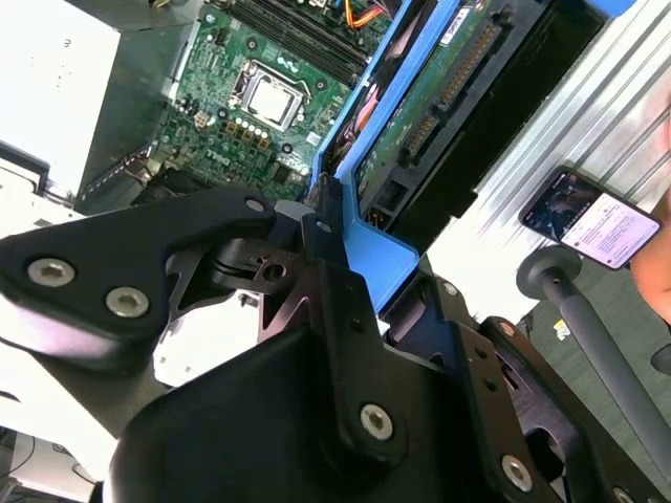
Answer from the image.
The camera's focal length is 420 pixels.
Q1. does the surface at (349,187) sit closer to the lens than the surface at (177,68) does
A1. Yes

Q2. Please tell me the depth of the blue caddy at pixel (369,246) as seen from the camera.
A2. 125 mm

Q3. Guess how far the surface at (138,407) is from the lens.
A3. 64 mm

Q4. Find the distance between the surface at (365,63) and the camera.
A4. 386 mm

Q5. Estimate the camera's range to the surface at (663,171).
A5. 465 mm

